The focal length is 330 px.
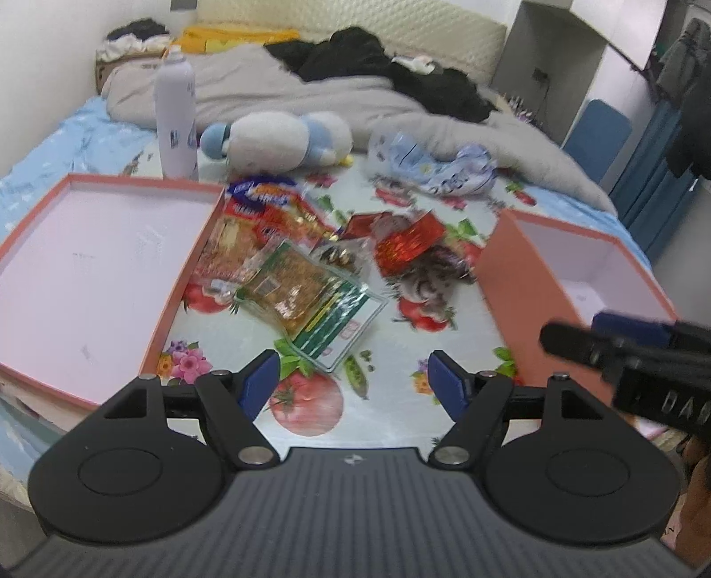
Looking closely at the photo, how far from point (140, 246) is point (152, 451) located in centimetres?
39.9

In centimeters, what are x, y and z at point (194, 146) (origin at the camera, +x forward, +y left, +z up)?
(42.4, 23.8, 19.6)

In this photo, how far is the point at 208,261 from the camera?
378 mm

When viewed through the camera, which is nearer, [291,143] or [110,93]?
[291,143]

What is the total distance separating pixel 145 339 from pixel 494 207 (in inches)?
26.06

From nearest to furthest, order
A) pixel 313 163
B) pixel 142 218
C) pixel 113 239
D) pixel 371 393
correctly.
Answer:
pixel 371 393 → pixel 113 239 → pixel 142 218 → pixel 313 163

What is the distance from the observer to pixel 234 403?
0.079 m

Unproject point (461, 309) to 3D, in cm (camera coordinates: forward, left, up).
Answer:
(42.2, -14.1, -4.1)

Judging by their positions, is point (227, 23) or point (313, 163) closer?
point (313, 163)

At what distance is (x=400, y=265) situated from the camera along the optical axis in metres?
0.426

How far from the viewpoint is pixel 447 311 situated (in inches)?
16.30

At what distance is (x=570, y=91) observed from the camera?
1.487 m

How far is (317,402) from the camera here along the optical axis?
29.0cm

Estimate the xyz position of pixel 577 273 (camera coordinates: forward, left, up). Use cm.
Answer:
(52.3, -41.8, 1.1)

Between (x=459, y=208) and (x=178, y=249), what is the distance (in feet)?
1.615

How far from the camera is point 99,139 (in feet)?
1.758

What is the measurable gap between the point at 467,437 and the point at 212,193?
47.5cm

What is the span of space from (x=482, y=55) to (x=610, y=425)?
2210 millimetres

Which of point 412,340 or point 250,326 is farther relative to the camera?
point 412,340

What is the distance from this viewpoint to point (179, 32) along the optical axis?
53.38 inches

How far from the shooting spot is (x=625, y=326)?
0.157 meters

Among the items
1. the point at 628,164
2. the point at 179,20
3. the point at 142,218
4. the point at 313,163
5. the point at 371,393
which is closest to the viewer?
the point at 371,393

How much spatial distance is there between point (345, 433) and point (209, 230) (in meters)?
0.300
